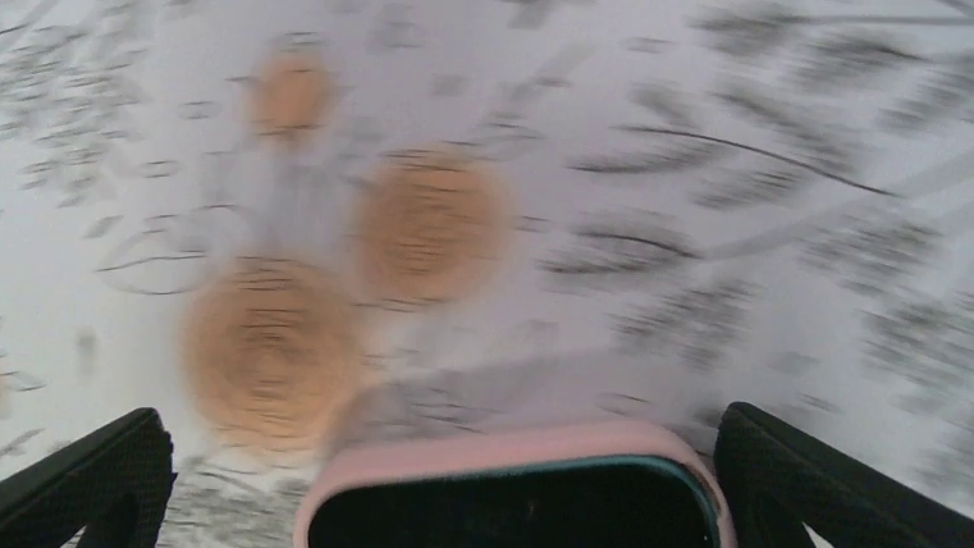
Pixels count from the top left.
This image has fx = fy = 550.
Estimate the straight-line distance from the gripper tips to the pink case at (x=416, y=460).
Distance is 1.1 centimetres.
